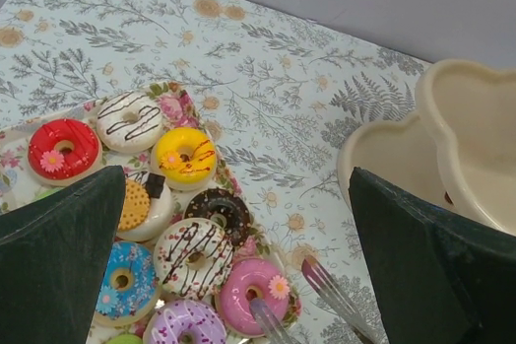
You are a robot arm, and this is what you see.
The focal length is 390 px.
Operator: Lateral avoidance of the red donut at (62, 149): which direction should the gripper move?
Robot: Right
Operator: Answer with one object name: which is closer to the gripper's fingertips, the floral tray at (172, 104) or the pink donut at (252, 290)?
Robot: The pink donut
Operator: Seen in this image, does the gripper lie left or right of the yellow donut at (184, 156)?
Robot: Right
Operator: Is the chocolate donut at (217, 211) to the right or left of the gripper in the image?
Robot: Left
